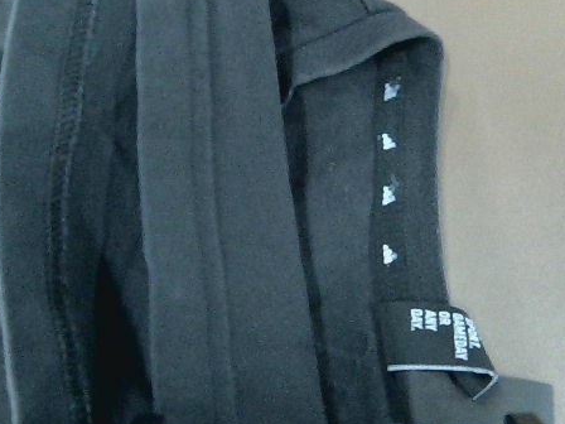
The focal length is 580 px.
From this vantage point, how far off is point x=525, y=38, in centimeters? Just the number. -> 24.6
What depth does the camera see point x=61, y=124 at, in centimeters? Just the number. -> 16.8
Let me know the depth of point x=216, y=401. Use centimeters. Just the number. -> 14.7
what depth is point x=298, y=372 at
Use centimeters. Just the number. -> 16.1
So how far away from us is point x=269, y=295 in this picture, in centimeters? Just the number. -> 16.6
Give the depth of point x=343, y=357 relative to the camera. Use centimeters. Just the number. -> 18.7
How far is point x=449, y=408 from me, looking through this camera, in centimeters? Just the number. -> 17.9
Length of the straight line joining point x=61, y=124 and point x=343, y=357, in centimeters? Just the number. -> 11.1
